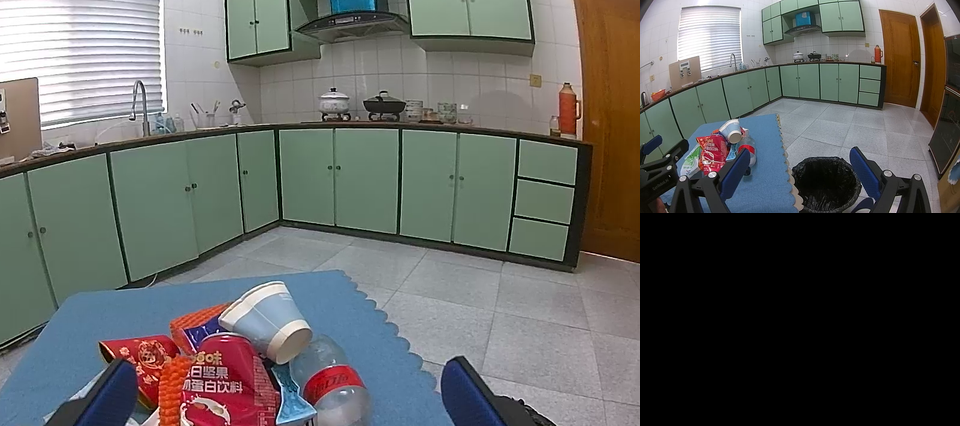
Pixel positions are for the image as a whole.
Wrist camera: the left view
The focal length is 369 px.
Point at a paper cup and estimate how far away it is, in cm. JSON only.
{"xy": [267, 319], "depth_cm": 38.3}
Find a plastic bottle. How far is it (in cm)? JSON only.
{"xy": [338, 395], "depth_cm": 33.7}
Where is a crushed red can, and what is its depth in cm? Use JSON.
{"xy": [227, 411], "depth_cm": 30.5}
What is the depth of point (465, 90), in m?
2.256
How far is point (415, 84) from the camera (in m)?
2.439
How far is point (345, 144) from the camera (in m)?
2.351
